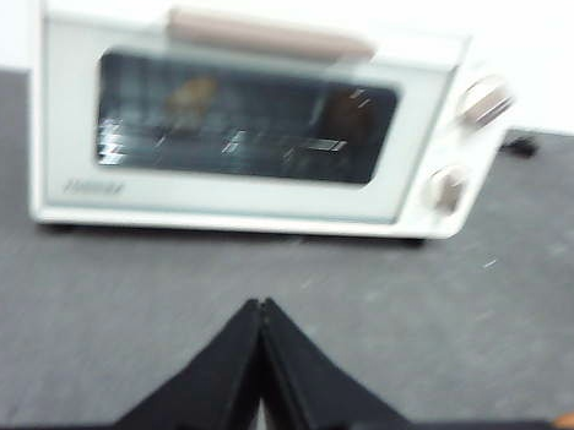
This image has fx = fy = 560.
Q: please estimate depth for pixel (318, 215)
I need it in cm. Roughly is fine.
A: about 47 centimetres
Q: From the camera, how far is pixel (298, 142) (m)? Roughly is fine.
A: about 0.43 metres
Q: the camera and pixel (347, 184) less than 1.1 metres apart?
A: yes
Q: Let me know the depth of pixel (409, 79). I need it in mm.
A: about 417 millimetres
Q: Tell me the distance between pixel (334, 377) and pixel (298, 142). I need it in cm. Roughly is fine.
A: about 35 centimetres
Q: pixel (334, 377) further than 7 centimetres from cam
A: yes
